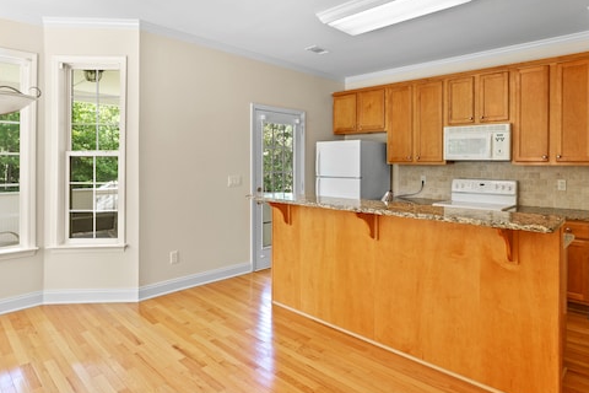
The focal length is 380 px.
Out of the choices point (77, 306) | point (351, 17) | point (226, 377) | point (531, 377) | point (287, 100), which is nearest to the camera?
point (531, 377)

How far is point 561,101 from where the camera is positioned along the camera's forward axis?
11.4ft

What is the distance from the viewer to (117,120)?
3.84 metres

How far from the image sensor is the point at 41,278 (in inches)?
151

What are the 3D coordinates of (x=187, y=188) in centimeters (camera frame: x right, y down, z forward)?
(-112, -9, 417)

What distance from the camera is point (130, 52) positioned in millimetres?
3721

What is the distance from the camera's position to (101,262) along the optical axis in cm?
386

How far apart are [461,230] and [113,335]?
2674 mm

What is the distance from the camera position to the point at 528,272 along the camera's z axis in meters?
2.00

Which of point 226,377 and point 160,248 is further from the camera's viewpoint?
point 160,248

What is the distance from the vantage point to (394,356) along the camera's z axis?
264 centimetres

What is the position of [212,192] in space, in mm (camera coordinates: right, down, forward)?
(-897, -57, 4377)

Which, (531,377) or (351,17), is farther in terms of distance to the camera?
(351,17)

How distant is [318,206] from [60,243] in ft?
8.42

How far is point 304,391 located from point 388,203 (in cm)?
129

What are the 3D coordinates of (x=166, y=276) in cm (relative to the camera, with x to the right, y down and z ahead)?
(-129, 81, 408)

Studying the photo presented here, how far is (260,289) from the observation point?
415 centimetres

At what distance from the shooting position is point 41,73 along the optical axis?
3648mm

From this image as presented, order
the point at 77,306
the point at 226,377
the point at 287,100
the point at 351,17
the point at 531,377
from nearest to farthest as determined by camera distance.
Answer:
the point at 531,377
the point at 226,377
the point at 351,17
the point at 77,306
the point at 287,100

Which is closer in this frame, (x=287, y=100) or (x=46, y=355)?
(x=46, y=355)

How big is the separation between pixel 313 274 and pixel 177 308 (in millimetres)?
1330

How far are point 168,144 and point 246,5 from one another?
160cm

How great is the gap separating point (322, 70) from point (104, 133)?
2.90 metres
